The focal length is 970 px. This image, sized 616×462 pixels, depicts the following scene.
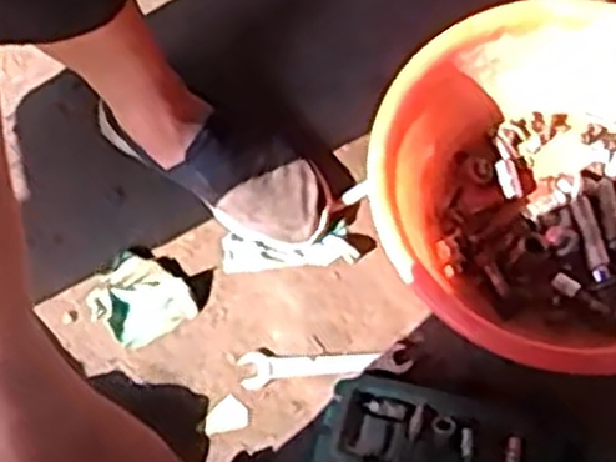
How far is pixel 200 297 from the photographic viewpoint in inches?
37.81

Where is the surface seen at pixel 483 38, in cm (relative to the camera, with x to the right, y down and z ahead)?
(17.2, -18.9, 93.3)

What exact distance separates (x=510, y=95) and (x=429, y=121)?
98 millimetres

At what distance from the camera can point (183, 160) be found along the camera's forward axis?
966 millimetres

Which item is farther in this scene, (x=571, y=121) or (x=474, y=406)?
(x=571, y=121)

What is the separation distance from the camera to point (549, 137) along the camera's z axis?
38.96 inches

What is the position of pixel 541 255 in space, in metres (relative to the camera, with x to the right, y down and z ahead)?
(0.227, 0.024, 0.929)

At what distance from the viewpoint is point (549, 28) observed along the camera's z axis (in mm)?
939

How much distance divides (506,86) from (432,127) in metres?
0.094

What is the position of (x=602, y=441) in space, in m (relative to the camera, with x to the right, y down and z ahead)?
(0.256, 0.183, 0.836)

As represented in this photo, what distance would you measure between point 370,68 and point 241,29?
6.52 inches

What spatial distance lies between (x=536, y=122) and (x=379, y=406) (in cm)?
34.2

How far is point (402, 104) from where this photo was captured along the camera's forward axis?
3.025 ft

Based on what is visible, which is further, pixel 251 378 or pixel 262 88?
pixel 262 88

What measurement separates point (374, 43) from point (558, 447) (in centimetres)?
48.9

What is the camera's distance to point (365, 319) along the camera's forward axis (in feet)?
3.051

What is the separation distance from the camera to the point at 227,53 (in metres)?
1.082

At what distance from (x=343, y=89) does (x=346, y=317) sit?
0.878ft

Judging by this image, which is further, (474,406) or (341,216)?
(341,216)

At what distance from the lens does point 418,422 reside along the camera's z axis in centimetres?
86.4

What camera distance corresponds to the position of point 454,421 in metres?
0.856
